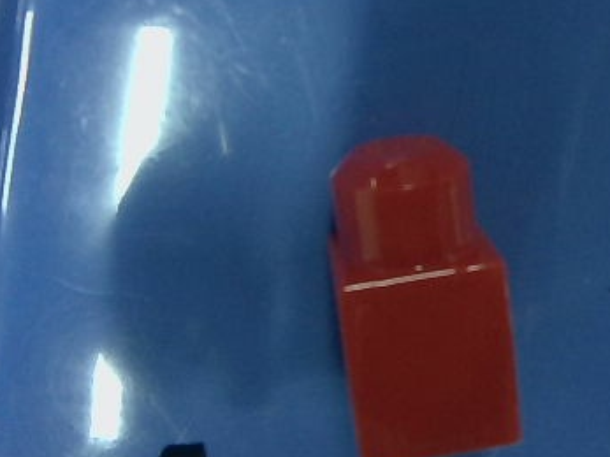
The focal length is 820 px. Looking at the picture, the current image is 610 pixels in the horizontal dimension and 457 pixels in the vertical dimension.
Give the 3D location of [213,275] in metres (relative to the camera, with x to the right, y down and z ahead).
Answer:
(-0.019, 0.010, 0.174)

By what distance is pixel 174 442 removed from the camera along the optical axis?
7.28 inches

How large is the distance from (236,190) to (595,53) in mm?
79

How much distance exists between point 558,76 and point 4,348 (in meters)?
0.13

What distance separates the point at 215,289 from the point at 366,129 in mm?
46

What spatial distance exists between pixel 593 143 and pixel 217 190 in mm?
79

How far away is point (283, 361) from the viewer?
0.18 m

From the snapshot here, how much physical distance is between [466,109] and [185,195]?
0.06 metres

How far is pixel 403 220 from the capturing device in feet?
0.47

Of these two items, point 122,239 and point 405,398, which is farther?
point 122,239

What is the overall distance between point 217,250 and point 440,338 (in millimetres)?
52

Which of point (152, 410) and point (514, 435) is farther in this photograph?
point (152, 410)

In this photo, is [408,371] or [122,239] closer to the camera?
[408,371]

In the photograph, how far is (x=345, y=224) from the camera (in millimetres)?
151

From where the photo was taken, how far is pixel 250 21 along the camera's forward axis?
0.518 ft

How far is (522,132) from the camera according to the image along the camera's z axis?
0.17m

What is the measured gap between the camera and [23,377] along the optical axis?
0.586 ft

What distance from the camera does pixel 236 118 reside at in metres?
0.16

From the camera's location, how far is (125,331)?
0.18 meters

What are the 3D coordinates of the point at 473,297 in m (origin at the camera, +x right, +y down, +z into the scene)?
(0.030, 0.012, 0.145)

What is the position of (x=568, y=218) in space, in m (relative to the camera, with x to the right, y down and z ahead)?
(0.057, -0.002, 0.172)
